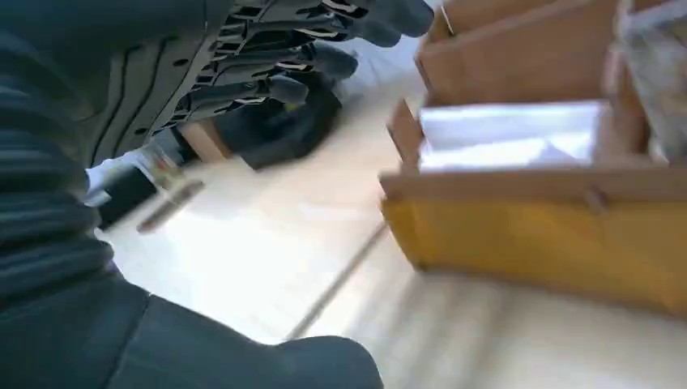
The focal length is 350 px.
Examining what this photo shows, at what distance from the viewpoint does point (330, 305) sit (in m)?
0.230

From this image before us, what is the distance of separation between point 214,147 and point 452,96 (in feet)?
2.676

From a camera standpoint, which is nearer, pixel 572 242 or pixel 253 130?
pixel 572 242

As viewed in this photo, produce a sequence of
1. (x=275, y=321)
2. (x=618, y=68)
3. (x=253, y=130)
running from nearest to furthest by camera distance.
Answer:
1. (x=618, y=68)
2. (x=275, y=321)
3. (x=253, y=130)

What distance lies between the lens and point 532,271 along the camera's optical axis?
0.514 ft

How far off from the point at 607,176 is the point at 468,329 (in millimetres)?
93

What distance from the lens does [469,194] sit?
15.2cm

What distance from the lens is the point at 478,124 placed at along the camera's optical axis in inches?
7.26

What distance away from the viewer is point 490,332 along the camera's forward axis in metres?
0.160

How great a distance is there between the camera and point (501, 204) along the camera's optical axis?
14.3 cm

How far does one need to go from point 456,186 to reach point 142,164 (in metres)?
1.080

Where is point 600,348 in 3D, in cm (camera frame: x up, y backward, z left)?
(-5.8, -13.2, -9.8)

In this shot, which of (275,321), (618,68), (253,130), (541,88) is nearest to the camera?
(618,68)

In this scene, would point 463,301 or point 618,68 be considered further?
point 463,301

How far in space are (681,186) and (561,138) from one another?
61 millimetres

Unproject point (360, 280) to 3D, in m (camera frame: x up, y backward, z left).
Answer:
(-0.058, -0.238, -0.011)

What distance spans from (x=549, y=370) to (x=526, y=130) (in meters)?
0.105

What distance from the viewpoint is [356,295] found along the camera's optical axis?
0.227m

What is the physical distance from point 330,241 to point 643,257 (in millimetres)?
215

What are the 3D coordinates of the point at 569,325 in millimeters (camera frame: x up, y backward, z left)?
(-54, -145, -94)

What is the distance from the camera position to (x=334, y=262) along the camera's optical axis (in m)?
0.272

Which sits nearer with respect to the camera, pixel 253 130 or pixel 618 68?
pixel 618 68

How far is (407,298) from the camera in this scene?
0.663ft
